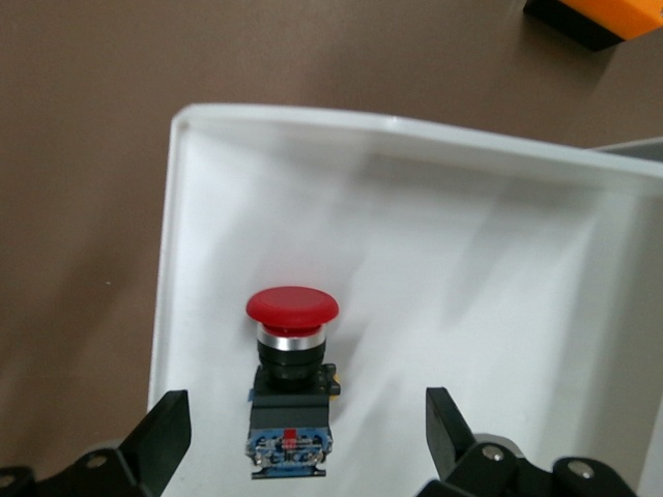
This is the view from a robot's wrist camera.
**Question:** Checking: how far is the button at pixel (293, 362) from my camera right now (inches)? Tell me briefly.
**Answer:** Maybe 6.5 inches.

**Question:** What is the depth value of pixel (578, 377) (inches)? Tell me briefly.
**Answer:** Depth: 8.2 inches.

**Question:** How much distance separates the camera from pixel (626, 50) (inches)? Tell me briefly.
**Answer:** About 13.3 inches.

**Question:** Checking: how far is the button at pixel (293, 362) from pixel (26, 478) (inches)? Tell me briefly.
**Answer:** About 3.5 inches apart.

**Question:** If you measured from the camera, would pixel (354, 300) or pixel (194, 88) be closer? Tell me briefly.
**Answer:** Closer: pixel (354, 300)

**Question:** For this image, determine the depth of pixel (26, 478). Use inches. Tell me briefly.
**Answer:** 3.8 inches or so.

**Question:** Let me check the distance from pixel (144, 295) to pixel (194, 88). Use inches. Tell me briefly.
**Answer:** That's roughly 6.7 inches.

